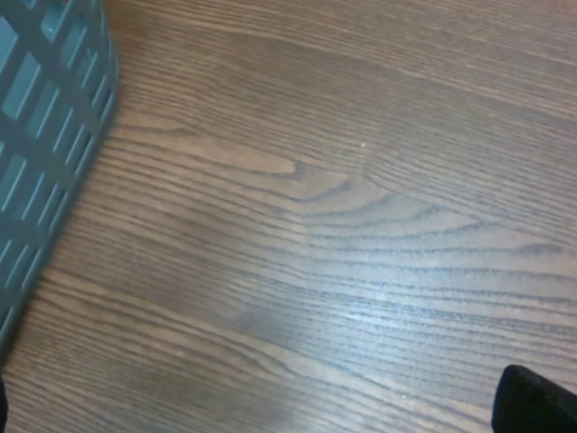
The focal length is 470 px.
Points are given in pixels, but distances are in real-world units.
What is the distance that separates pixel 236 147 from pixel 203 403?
0.172 m

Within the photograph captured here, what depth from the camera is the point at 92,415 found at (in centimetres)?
28.1

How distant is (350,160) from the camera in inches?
12.97

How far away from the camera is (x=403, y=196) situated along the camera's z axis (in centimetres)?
32.7

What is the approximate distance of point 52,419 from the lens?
278 mm

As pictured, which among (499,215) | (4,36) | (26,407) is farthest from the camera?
(499,215)

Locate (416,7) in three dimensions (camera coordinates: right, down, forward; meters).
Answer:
(0.094, -0.156, 0.359)

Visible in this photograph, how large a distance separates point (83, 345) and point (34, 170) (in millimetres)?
131

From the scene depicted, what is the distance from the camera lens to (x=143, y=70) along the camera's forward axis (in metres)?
0.331

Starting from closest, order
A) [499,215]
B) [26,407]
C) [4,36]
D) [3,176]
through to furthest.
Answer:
[4,36]
[3,176]
[26,407]
[499,215]

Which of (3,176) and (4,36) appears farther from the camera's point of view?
(3,176)

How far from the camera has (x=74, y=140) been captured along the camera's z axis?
0.817 ft

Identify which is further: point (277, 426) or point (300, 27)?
point (300, 27)

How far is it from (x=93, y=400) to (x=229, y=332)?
97mm

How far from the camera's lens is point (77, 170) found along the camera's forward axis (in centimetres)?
26.8

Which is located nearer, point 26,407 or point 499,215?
point 26,407

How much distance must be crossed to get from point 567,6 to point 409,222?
0.209m

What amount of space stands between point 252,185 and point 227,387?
13.5 centimetres

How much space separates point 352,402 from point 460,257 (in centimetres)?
11.9

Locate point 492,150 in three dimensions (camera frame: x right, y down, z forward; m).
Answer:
(0.141, -0.046, 0.339)

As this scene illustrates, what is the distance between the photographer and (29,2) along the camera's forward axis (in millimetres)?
165

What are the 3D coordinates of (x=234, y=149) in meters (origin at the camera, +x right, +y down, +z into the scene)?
(-0.038, -0.047, 0.324)

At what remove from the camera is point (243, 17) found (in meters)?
0.346
